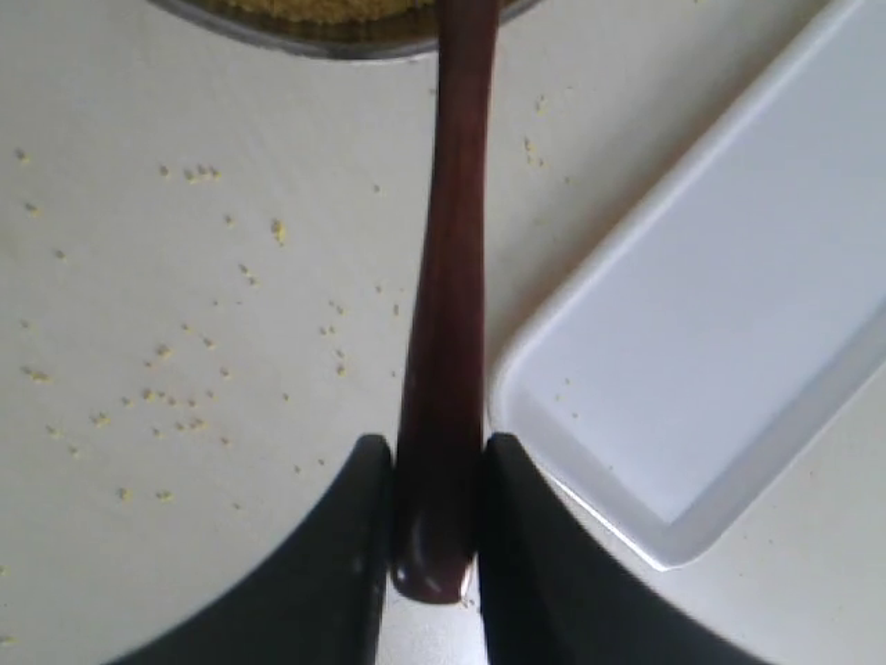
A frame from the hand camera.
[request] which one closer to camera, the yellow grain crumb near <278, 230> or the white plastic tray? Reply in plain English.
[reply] In the comparison between the yellow grain crumb near <278, 230> and the white plastic tray, the closer to the camera is the yellow grain crumb.
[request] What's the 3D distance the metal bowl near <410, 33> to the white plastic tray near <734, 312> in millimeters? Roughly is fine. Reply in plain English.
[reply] The metal bowl near <410, 33> and the white plastic tray near <734, 312> are 224 mm apart.
